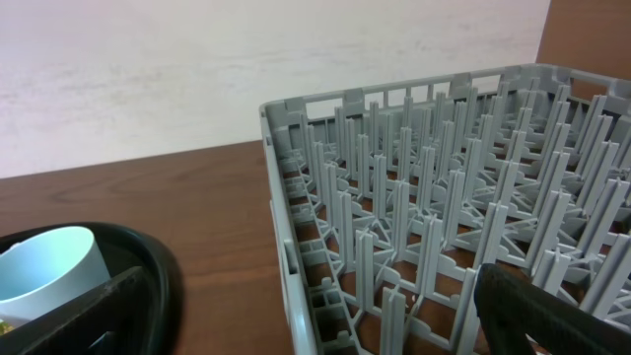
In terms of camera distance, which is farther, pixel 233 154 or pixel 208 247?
pixel 233 154

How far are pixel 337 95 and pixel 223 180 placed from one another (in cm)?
22.0

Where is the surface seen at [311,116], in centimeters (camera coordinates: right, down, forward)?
(-0.2, -9.9, 53.7)

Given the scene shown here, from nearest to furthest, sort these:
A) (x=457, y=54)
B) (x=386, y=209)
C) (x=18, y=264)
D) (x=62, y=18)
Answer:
1. (x=18, y=264)
2. (x=386, y=209)
3. (x=62, y=18)
4. (x=457, y=54)

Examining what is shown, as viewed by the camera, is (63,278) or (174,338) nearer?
(63,278)

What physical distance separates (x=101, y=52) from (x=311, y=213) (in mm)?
429

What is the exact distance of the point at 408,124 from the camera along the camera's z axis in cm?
48.0

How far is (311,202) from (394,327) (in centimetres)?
21.3

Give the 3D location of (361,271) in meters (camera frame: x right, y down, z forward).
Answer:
(0.037, 0.073, 0.243)

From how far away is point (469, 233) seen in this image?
1.047 ft

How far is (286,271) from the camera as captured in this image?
19.0cm

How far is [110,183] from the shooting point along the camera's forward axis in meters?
0.520

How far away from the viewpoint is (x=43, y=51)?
19.30 inches

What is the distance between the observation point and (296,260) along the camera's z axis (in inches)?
7.88

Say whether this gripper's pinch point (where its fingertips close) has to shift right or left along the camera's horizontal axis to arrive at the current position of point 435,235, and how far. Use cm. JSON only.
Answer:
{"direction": "right", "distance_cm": 9.1}

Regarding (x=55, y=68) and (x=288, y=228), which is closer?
(x=288, y=228)

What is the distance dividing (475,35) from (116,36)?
0.608 metres

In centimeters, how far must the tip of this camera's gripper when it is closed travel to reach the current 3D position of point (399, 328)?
13.5

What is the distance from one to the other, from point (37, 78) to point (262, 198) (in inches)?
16.52

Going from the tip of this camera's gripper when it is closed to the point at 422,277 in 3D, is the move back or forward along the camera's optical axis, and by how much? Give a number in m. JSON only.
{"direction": "forward", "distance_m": 0.167}

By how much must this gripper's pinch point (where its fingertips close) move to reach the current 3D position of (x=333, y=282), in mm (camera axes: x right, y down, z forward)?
(19, 60, 189)

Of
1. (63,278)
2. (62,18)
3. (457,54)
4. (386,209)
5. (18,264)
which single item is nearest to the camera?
(63,278)

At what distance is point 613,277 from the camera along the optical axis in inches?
8.25

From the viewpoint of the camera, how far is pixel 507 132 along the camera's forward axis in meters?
0.498

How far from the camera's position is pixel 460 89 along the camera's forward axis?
19.89 inches

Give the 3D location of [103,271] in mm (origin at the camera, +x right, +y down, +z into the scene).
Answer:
(-168, 77, 255)

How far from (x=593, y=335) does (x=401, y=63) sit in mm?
587
